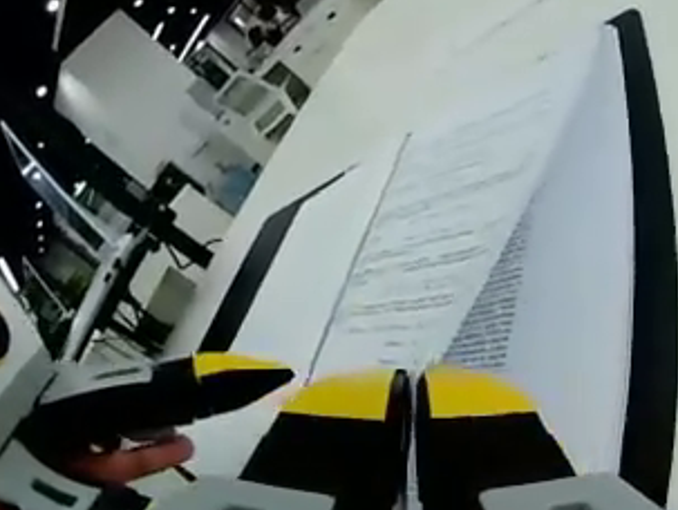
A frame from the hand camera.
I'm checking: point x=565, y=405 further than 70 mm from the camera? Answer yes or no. yes
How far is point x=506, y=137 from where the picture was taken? 247 mm
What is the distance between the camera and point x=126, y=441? 234 mm
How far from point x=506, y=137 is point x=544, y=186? 59 mm
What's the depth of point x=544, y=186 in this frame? 199 mm
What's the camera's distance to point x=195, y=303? 670 mm
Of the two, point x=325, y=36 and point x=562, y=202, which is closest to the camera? point x=562, y=202
